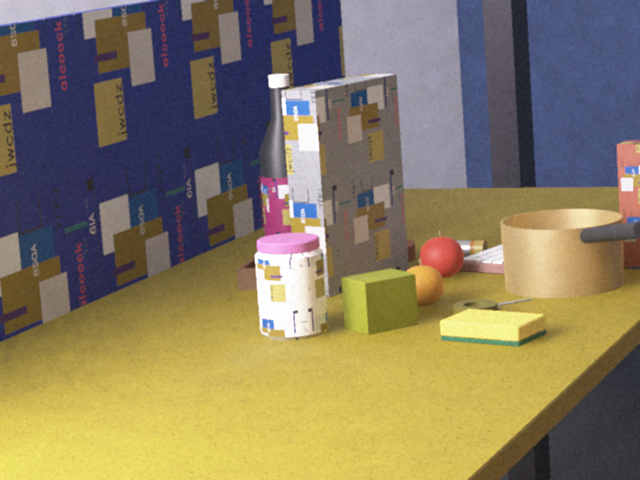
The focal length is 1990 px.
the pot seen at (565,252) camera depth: 2.7 m
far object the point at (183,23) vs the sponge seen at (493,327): The point at (183,23)
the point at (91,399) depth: 2.3 m
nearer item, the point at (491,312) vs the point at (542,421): The point at (542,421)
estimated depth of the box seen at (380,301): 2.6 m
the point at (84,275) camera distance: 2.9 m
